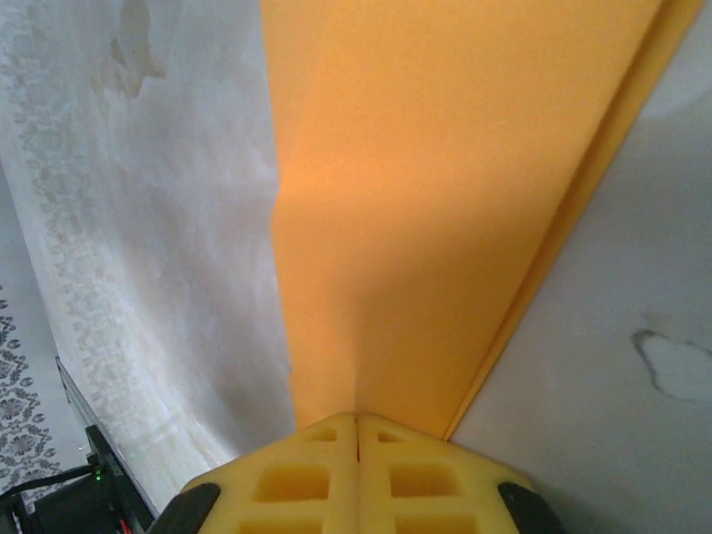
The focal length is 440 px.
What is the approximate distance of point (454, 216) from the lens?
0.063m

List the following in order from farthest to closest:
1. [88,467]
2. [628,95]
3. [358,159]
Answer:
[88,467], [358,159], [628,95]

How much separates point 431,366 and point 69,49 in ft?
0.686

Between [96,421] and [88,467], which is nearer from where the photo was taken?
[88,467]

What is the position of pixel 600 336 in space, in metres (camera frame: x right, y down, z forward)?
(0.030, 0.008, 0.053)

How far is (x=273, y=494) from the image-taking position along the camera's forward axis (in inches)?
2.76

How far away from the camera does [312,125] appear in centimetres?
8.1

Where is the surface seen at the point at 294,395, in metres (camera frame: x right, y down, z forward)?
(-0.016, 0.032, 0.112)

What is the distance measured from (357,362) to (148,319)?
15.0cm

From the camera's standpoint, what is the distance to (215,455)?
0.180m

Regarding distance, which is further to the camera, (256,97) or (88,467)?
(88,467)

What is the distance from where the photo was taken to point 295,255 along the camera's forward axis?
9.5 cm

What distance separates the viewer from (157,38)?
0.397 ft

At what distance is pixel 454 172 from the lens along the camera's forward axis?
2.43 inches

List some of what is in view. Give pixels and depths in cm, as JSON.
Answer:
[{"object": "orange paper", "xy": [445, 167], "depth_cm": 6.2}, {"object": "desk", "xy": [623, 445], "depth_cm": 5.4}]

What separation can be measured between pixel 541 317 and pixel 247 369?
9.8 cm

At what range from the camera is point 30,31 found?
9.10 inches

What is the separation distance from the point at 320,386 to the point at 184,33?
9.4 centimetres
